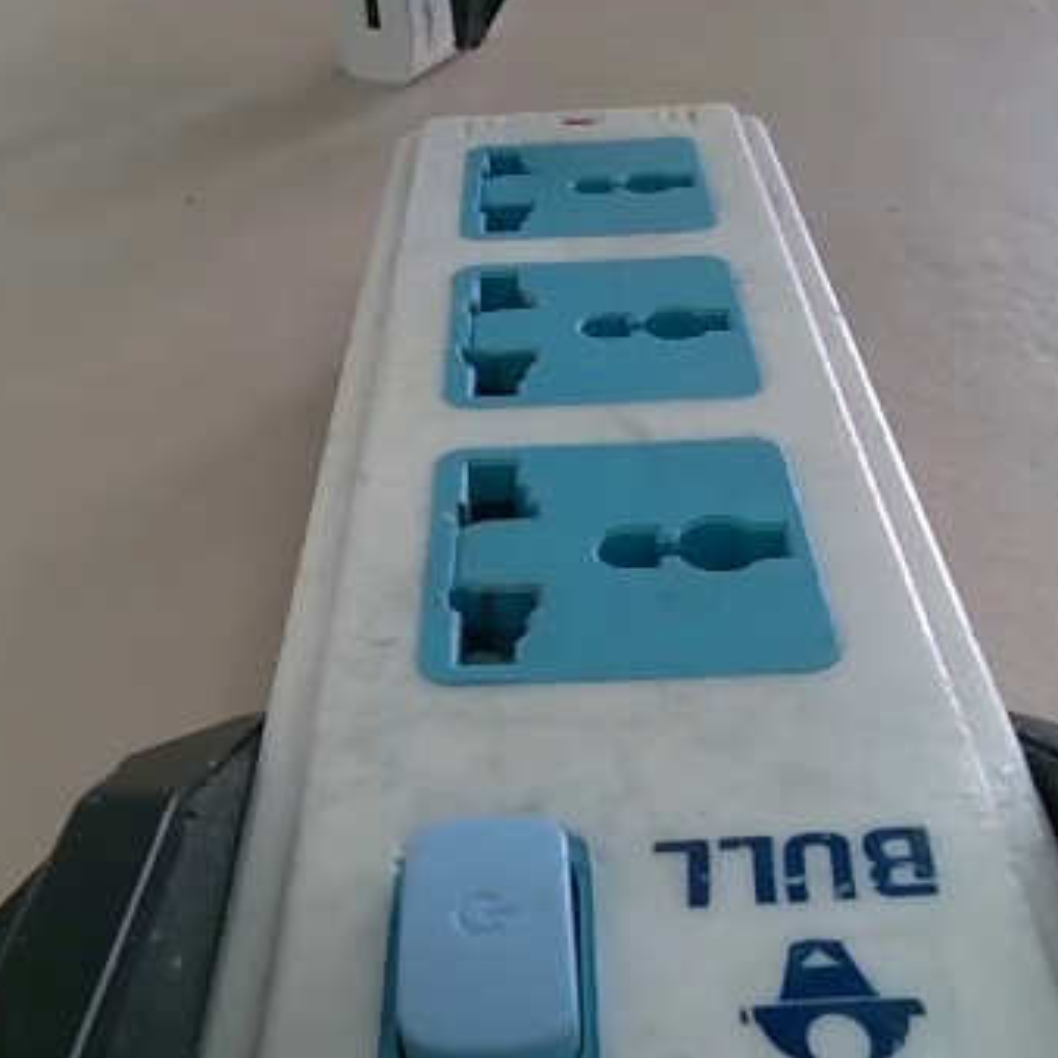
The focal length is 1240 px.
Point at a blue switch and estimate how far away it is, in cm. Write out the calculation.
Position in the image: (488, 959)
Opposite edges: (393, 961), (580, 951)
Span in the image = √((580 − 393)² + (961 − 951)²) = 187 px
Physical span ≈ 1.1 cm
Depth = focal length × physical span / span in the image = 1240 × 1.1 / 187 = 7.3 cm
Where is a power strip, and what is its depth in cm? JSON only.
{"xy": [641, 784], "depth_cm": 8.4}
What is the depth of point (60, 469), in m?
0.175
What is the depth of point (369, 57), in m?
0.287
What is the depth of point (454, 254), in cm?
15.2
